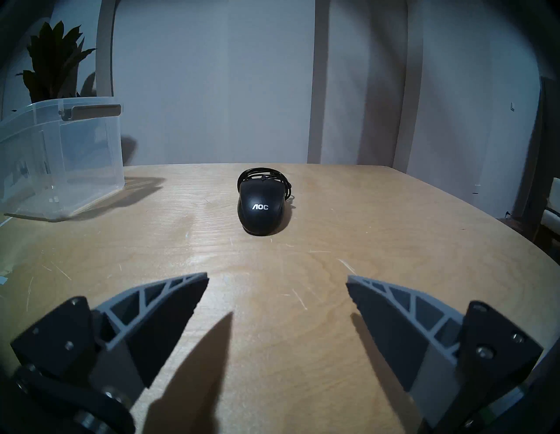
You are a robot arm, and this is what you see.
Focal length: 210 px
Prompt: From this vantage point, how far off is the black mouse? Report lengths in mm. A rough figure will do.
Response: 254 mm

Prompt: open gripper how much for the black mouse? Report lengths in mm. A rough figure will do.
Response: 54 mm

